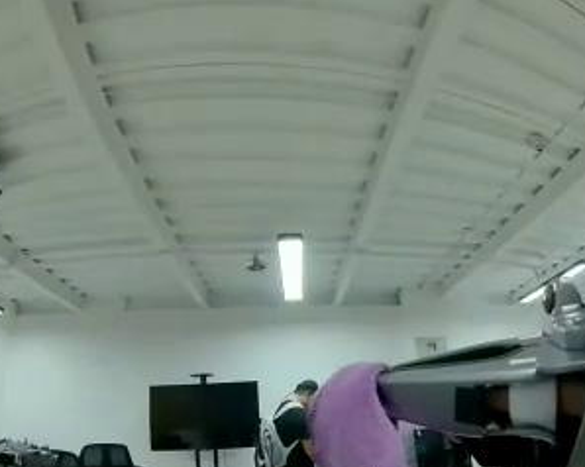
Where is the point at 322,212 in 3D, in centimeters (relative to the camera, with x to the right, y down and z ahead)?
(28.8, -20.3, 292.5)

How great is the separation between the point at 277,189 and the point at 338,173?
54.0cm

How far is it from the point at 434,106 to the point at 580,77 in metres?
1.180

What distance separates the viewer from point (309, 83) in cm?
199.6

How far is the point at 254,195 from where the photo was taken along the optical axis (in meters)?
2.746

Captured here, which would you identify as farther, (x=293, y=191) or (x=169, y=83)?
(x=293, y=191)

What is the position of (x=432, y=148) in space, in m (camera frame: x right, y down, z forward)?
(1.092, -0.743, 2.285)

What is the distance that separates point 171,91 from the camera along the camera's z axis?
2007 mm

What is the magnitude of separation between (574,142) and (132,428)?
219.48 inches

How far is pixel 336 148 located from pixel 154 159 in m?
1.417

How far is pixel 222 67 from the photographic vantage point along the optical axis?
1.907 m

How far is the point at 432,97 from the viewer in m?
1.966

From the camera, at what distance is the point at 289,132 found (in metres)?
2.283

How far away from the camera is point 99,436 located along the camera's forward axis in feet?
9.530

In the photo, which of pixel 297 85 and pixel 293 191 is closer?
pixel 297 85

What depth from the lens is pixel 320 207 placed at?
2.870 metres

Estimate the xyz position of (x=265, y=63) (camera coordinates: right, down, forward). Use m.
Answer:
(-0.196, -1.070, 1.890)

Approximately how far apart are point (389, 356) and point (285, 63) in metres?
3.297

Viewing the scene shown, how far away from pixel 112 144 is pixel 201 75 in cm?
87.0

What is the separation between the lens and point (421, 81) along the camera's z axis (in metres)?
1.855

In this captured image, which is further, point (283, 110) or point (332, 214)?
point (332, 214)
